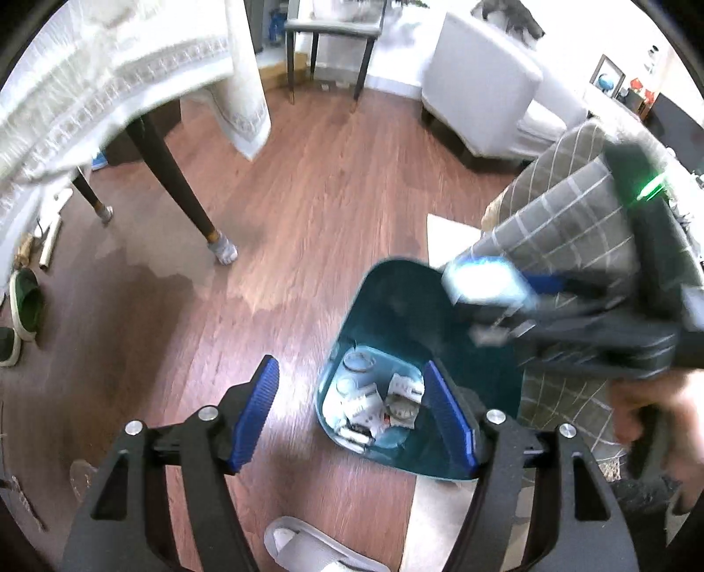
- relative depth point x=363, y=129 wrt point x=405, y=188 (centimetres): 17
- relative depth point x=496, y=126 wrt point x=277, y=297 (centimetres): 15
- relative depth point x=513, y=144 wrt point x=262, y=327 (centimetres): 25
- point x=347, y=202 z-depth (centimetres): 74
- true distance point x=405, y=188 to point x=363, y=129 (centimetres): 40
